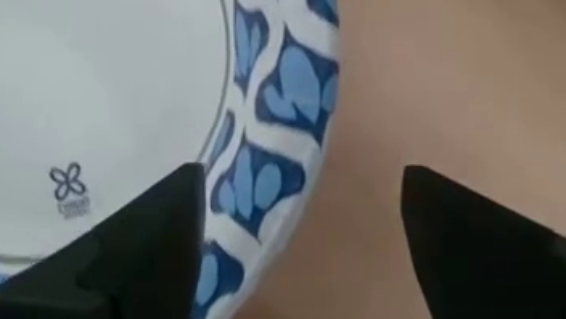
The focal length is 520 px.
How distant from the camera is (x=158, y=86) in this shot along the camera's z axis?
16.0 cm

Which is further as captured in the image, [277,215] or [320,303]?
[320,303]

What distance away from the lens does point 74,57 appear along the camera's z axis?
0.524 ft

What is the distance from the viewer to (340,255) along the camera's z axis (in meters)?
0.16

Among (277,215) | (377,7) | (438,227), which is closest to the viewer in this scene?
(438,227)

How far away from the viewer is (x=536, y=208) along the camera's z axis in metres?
0.16

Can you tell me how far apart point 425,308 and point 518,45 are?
0.09 meters

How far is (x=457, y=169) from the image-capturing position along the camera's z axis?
0.16 meters

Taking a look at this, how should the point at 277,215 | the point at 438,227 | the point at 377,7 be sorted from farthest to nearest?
the point at 377,7 → the point at 277,215 → the point at 438,227

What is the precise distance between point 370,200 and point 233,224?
0.182ft

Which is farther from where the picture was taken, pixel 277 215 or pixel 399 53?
pixel 399 53

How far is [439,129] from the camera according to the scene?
0.532ft

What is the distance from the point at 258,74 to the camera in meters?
0.13

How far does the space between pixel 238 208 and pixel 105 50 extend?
7.4 cm

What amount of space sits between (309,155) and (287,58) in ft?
0.08

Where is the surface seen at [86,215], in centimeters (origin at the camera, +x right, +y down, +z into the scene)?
(-6.2, 1.7, 16.3)

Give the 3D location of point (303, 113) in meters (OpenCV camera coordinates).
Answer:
(0.005, -0.011, 0.119)

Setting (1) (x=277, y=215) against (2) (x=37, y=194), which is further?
(2) (x=37, y=194)

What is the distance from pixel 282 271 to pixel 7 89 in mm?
105

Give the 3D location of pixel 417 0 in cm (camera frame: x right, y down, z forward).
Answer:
(4.2, -5.0, 16.0)

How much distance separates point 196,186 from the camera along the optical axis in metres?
0.09

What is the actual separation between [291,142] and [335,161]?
0.04 metres

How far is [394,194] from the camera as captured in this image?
0.16m
